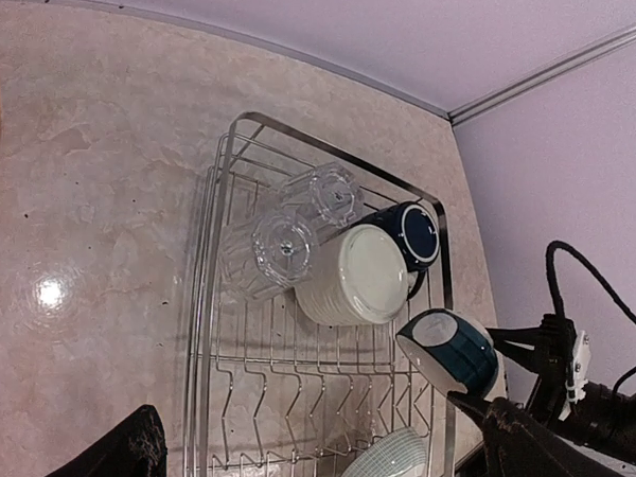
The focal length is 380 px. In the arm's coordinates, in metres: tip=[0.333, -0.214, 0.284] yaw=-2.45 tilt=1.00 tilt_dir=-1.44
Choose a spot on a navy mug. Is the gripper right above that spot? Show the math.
Navy mug: at (405, 222)
Where the gripper would land: (130, 379)
Gap right in the picture ≈ 0.252 m
Gap up in the picture ≈ 0.172 m
Picture right, in the arm's axes = (cos(yaw), sin(yaw)) = (cos(-2.45), sin(-2.45)) = (-0.770, -0.638)
Picture up, in the arm's axes = (-sin(yaw), cos(yaw)) = (0.638, -0.770)
Move = gap right × picture right + gap up × picture up = 0.252 × (-0.770, -0.638) + 0.172 × (0.638, -0.770) = (-0.084, -0.293) m
Goal = tip + move = (0.333, -0.214) + (-0.084, -0.293) = (0.249, -0.507) m
Length of the move = √((-0.084)² + (-0.293)²) = 0.305 m
Lined up (within 0.02 m)? 0.305 ≥ 0.02, so no
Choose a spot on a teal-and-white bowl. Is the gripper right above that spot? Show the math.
Teal-and-white bowl: at (391, 467)
Where the gripper would land: (130, 379)
Gap right in the picture ≈ 0.232 m
Gap up in the picture ≈ -0.093 m
Picture right, in the arm's axes = (cos(yaw), sin(yaw)) = (cos(-2.45), sin(-2.45)) = (-0.770, -0.638)
Picture up, in the arm's axes = (-sin(yaw), cos(yaw)) = (0.638, -0.770)
Move = gap right × picture right + gap up × picture up = 0.232 × (-0.770, -0.638) + (-0.093) × (0.638, -0.770) = (-0.238, -0.076) m
Goal = tip + move = (0.333, -0.214) + (-0.238, -0.076) = (0.095, -0.290) m
Length of the move = √((-0.238)² + (-0.076)²) = 0.250 m
Lined up (within 0.02 m)? 0.250 ≥ 0.02, so no
